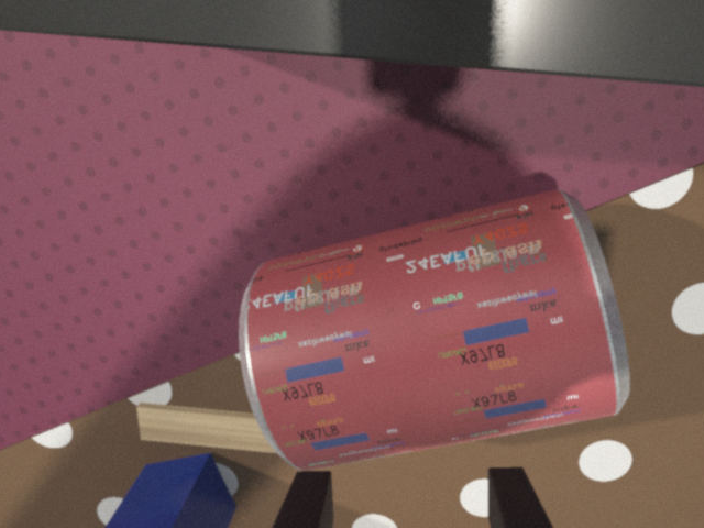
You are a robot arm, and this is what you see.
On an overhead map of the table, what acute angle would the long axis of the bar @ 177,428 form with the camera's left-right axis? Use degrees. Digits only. 2
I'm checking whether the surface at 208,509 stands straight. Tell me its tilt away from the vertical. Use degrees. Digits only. 0
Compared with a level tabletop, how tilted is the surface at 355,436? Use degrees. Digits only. 16
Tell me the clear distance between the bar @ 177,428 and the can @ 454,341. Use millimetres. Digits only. 37
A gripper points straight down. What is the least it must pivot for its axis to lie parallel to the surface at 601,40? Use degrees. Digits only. 90
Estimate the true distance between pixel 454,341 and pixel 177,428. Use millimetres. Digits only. 164
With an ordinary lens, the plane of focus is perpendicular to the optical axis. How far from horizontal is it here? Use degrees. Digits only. 24
